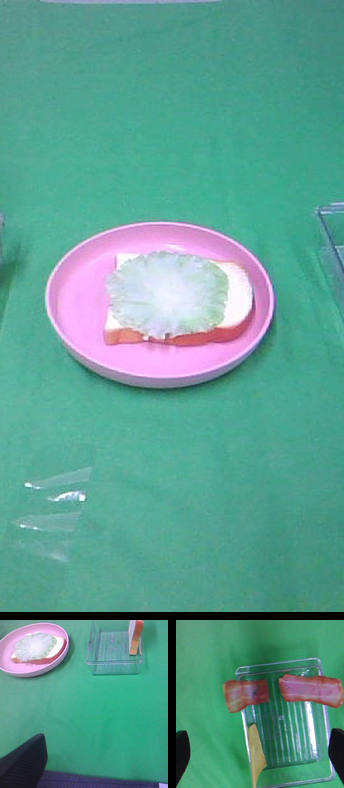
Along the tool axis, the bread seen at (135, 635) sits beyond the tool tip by 33.0 cm.
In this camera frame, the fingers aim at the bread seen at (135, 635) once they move up.
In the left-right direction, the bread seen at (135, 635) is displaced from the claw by 7.4 cm right.
